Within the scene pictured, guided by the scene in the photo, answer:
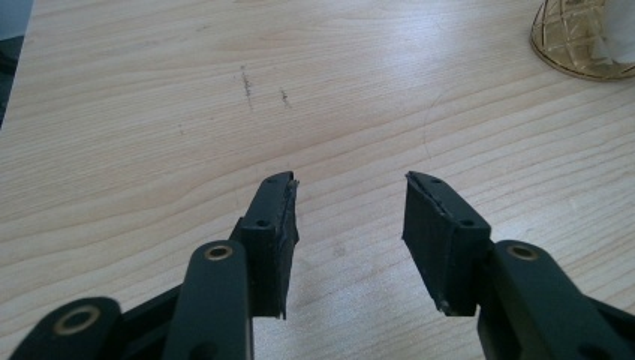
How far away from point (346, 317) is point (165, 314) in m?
0.082

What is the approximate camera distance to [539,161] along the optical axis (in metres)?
0.165

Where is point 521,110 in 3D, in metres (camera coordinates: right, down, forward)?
(0.116, -0.040, 0.183)

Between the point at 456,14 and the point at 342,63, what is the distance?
0.321ft

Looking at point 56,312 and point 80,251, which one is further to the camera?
point 80,251

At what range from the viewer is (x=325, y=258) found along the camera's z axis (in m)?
0.144

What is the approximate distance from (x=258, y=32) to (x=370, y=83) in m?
0.096

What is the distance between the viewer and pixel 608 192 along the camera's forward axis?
15.4 centimetres

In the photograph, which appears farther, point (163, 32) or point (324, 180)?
point (163, 32)

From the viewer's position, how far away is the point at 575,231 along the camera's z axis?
0.474 feet

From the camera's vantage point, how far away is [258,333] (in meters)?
0.130

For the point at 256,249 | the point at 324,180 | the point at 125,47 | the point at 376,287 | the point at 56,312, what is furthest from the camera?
the point at 125,47

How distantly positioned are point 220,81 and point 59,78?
115 millimetres

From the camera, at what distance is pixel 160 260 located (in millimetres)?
149

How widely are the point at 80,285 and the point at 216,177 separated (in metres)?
0.077

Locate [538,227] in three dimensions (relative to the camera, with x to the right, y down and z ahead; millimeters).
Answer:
(100, 21, 147)

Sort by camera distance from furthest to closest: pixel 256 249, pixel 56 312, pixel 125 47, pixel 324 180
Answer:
pixel 125 47, pixel 324 180, pixel 256 249, pixel 56 312

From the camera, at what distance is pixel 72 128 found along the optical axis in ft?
0.641

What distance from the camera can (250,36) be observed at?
0.764ft

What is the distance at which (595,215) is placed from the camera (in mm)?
148

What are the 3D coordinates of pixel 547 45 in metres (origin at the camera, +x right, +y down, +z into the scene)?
(0.141, -0.083, 0.198)

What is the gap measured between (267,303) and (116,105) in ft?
0.608
